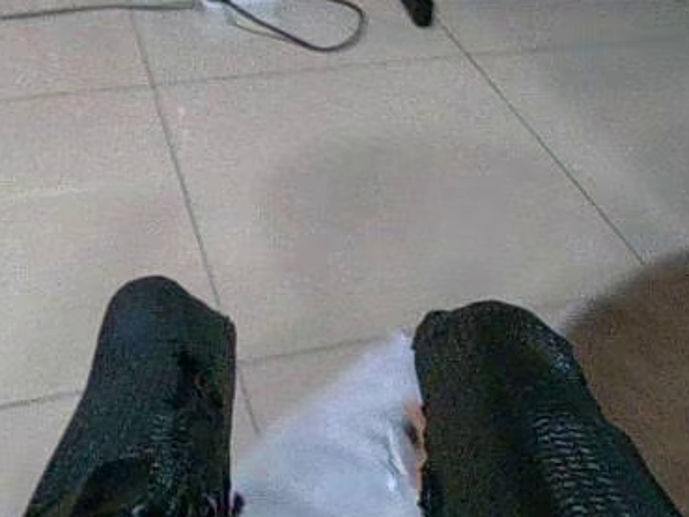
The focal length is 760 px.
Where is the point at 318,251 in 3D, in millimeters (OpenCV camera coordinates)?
(-33, -9, 956)

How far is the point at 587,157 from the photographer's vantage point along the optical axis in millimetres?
1157

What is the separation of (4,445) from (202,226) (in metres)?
0.361

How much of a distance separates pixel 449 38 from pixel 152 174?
2.045 feet

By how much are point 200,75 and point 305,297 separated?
1.583 ft

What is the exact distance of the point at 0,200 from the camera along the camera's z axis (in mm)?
954

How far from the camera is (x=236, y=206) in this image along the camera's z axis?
39.16 inches

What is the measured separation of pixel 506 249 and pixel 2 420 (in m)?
0.636

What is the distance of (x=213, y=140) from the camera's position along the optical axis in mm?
1085

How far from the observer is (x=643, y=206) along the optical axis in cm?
109.1

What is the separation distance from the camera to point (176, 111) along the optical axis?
1.126 metres

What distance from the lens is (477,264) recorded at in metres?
0.972

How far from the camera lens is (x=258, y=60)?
1.242 metres

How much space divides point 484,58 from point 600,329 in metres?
0.961

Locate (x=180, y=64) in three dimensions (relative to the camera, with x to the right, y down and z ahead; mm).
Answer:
(-266, -315, 1210)

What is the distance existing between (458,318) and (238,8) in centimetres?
131.6

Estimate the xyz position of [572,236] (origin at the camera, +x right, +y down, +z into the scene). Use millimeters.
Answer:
(297, -29, 1029)

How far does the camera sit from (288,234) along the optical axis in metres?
0.970
